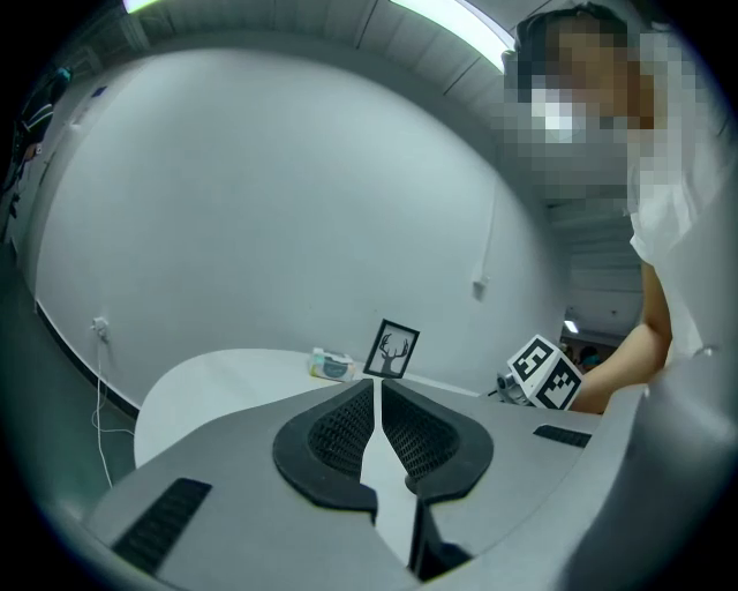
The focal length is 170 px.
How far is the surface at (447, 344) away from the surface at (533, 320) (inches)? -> 42.1in
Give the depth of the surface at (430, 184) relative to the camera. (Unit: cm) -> 77.0cm
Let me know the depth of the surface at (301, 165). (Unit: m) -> 0.573m
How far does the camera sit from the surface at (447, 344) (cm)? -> 85.2cm
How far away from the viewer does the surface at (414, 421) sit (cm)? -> 7.4cm
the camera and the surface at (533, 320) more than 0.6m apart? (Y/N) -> Y
